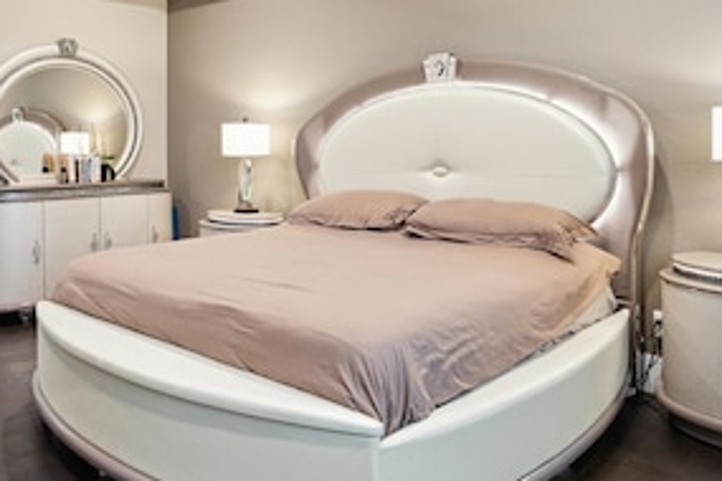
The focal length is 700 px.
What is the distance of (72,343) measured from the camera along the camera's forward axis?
8.37 feet

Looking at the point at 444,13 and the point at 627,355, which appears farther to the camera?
the point at 444,13

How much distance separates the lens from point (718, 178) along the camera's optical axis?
144 inches

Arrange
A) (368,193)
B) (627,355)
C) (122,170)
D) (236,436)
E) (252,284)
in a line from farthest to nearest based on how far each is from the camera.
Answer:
(122,170) > (368,193) > (627,355) > (252,284) > (236,436)

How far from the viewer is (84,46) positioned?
5.37m

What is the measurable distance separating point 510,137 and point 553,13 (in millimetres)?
734

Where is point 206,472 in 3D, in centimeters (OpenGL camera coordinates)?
(-49, -70, -221)

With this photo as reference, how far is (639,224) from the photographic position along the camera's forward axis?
12.3 ft

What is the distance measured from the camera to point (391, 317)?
2.31 m

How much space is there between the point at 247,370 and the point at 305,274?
2.25 feet

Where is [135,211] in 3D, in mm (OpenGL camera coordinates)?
(-1837, 233, -5459)

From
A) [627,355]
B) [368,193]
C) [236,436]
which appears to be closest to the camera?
[236,436]

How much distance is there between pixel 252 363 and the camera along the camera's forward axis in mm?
2268

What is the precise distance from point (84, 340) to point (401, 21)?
3.04 meters

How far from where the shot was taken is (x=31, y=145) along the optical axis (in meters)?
5.14

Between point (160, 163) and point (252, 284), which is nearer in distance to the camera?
point (252, 284)

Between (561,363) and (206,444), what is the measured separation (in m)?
1.35

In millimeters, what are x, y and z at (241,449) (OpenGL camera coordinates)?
(-367, -605, -2142)

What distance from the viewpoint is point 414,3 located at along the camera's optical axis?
14.9ft

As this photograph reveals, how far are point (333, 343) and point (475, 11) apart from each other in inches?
113

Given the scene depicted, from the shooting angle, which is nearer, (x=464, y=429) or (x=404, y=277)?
(x=464, y=429)

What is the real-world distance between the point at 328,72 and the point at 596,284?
8.15ft

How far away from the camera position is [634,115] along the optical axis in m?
3.74
